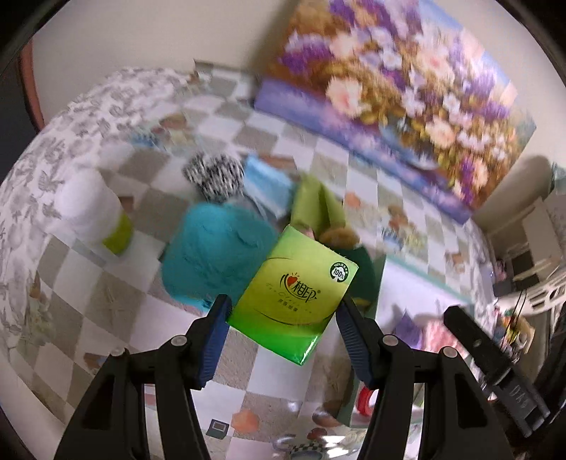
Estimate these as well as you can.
Tell me how wide the green tissue pack is. A rough figure will do. Reply in plain English.
=> Around 5 cm across.
Between the green tissue pack and the white bottle, which is at greater depth? Reply in plain English.
=> The white bottle is further.
